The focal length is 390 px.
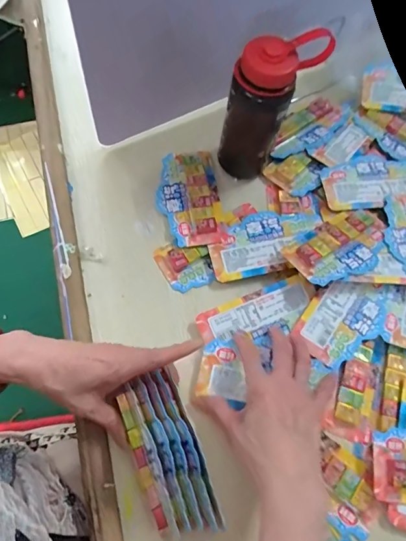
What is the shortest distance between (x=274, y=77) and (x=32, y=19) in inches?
16.78

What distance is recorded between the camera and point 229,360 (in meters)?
0.420

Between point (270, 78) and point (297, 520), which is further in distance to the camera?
point (270, 78)

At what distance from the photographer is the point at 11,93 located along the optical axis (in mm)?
1285

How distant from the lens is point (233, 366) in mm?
418

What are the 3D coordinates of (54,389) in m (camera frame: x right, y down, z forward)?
(-0.127, 0.101, 0.334)

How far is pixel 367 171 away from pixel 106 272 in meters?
0.363

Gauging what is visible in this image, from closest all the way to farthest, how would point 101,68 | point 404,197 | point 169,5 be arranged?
point 169,5 → point 101,68 → point 404,197

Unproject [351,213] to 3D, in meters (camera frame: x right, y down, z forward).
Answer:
(0.186, -0.072, 0.490)

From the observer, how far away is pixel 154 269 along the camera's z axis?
1.518ft

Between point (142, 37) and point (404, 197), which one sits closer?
point (142, 37)

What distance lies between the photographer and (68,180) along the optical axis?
500mm

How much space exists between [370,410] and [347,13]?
0.515m

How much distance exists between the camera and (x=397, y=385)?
0.428m

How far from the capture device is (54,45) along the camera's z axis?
57.7 centimetres

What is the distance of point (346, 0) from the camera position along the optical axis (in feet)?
1.709

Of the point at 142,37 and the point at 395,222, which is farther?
the point at 395,222

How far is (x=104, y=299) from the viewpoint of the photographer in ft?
1.470

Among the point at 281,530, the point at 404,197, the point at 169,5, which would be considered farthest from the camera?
the point at 404,197

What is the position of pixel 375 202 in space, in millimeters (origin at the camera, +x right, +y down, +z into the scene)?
(222, -88, 503)

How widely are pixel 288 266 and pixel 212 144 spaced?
0.208 meters

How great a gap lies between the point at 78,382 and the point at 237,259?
224mm
